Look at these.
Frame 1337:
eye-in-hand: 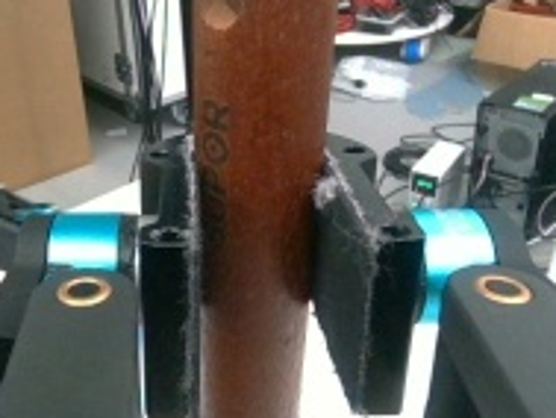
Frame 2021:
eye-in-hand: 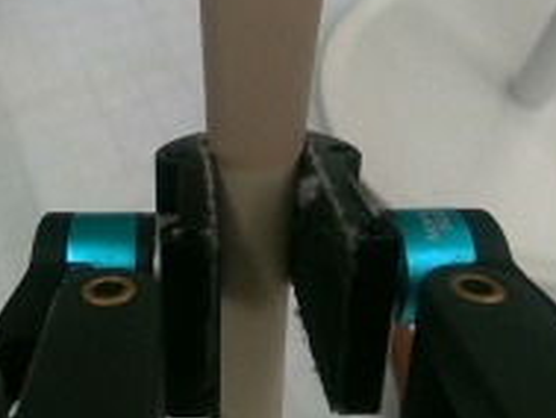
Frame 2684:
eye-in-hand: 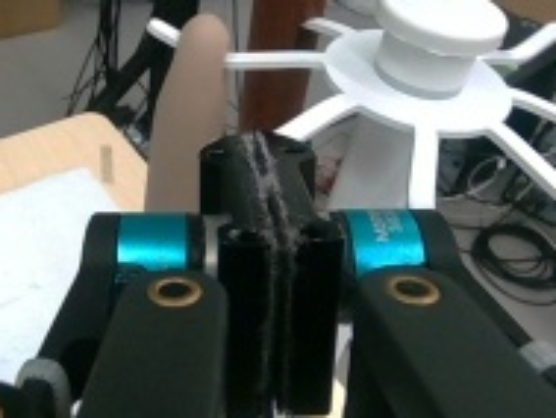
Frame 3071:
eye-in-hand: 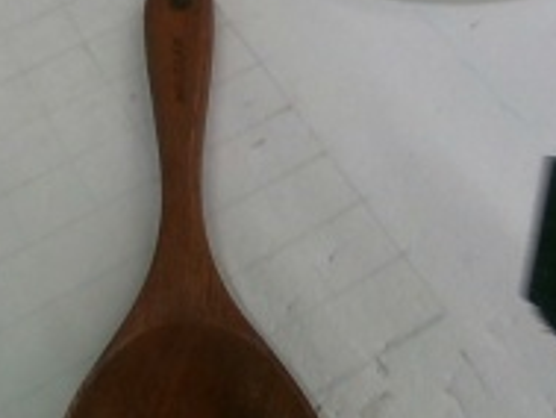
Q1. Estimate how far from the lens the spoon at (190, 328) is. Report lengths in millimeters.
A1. 167

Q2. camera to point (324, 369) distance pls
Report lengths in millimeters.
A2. 182

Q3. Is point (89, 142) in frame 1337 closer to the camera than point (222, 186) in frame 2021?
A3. No

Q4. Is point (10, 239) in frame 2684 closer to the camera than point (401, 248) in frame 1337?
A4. No

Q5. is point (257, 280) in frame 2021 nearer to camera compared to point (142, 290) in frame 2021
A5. No

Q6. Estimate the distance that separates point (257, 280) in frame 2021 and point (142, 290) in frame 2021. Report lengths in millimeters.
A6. 30

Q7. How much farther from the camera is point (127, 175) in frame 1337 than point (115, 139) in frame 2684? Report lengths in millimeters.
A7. 1264

